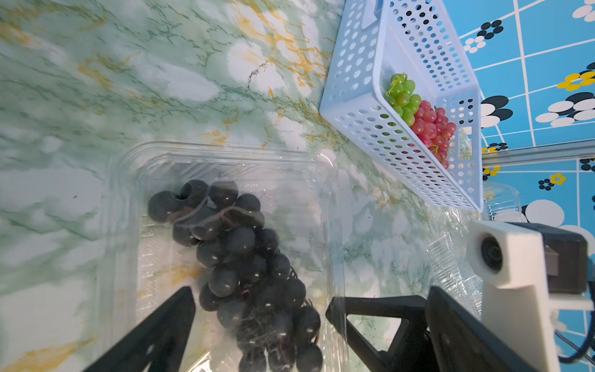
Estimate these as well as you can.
<question>How far does the camera sit from pixel (543, 99)? Give it in centimeters. A rough figure will do. Tell me briefly.</question>
<answer>Estimated at 52 cm.</answer>
<question>please estimate depth for pixel (220, 208)
Give it in centimeters. A rough figure will do. Tell me briefly.</question>
<answer>I'd say 17 cm.</answer>
<question>Find the distance between pixel (359, 223) and pixel (451, 235). Give it in centimeters. A rough figure will do. Tell me briefly.</question>
<answer>Just about 34 cm.</answer>
<question>If I'm looking through this camera, how far away is pixel (59, 81)? Give it in centimeters. A rough figure will do. Tell me briefly.</question>
<answer>Somewhere near 13 cm.</answer>
